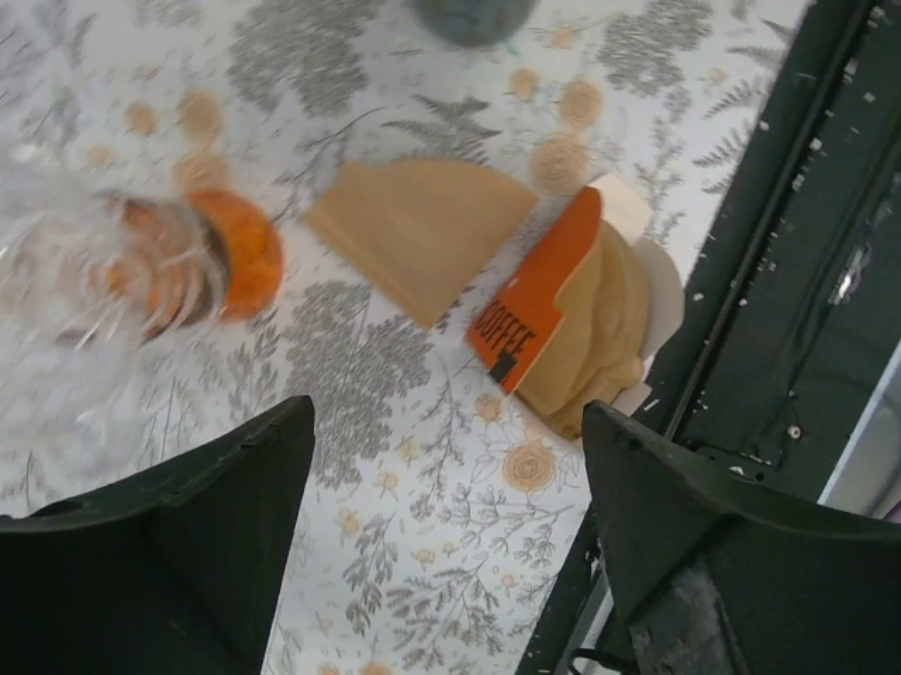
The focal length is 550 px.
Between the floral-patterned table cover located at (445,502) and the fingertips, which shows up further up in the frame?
the fingertips
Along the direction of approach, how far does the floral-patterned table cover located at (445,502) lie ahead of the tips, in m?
about 0.095m
